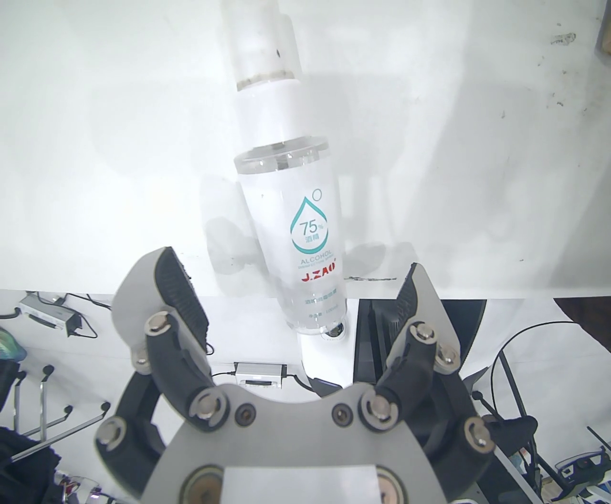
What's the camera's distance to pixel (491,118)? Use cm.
9.9 cm
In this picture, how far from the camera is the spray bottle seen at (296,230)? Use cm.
8.9 cm
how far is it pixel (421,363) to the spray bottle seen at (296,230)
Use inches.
2.5 in
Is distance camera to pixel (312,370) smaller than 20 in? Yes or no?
no
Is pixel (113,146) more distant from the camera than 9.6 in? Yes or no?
no
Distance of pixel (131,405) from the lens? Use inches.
2.7 in
